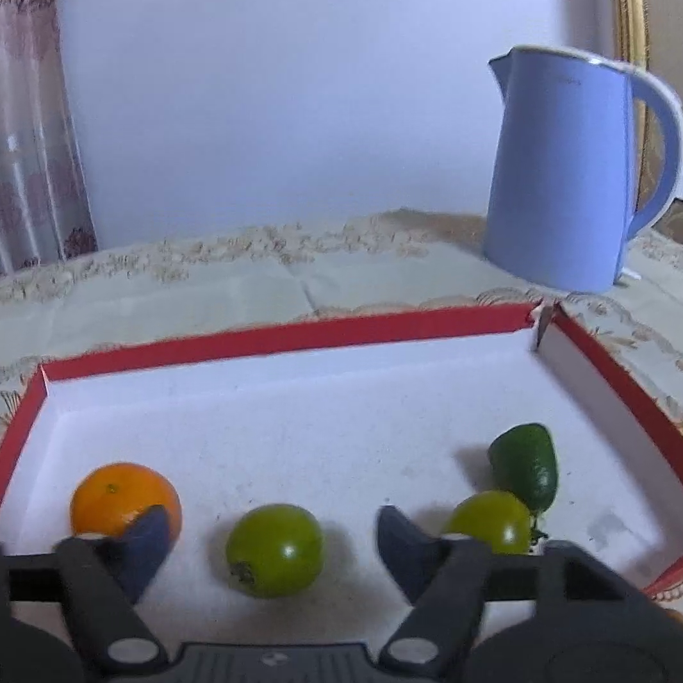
If a push sent the green fruit at x=274, y=548 sliding away from the round glossy orange at x=107, y=501, which direction would it head from the camera's viewpoint, left or right? -> right
Cropping steadily from the right border, which object starts losing pixels first: the green fruit at x=274, y=548 or the round glossy orange at x=107, y=501? -> the green fruit
